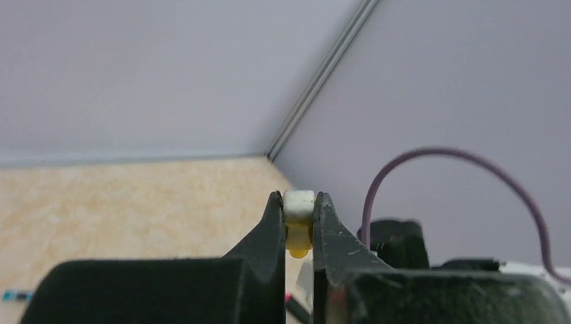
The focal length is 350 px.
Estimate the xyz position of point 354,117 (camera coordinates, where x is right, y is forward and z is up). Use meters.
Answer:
(0.179, 0.886, 0.114)

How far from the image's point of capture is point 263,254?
86 mm

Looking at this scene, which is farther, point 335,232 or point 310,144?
point 310,144

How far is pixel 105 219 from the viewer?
53.8 cm

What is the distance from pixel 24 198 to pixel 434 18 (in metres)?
0.833

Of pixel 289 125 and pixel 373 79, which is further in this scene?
pixel 289 125

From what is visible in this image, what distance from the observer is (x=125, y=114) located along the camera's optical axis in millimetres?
617

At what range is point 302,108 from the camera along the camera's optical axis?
961 millimetres

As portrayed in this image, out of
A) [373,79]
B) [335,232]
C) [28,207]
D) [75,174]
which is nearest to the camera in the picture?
[335,232]

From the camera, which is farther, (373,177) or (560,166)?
(373,177)

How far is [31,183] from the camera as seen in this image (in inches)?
20.54

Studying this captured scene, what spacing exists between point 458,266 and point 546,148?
430mm

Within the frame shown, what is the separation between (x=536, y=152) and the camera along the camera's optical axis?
0.657 meters

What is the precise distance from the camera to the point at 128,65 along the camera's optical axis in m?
0.556

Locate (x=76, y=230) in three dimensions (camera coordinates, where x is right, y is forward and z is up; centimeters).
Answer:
(-29.2, 50.0, -9.5)

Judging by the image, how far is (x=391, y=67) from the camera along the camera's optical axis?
821 millimetres

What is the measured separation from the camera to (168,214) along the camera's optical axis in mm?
615

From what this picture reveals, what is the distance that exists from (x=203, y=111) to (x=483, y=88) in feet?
1.942

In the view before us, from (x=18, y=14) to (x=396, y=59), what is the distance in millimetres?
706

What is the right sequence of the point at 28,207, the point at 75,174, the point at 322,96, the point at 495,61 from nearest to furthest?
the point at 28,207 → the point at 75,174 → the point at 495,61 → the point at 322,96

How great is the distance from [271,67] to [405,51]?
1.047 ft

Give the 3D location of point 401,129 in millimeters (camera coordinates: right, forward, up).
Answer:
(277, 815, 77)

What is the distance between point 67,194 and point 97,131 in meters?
0.120
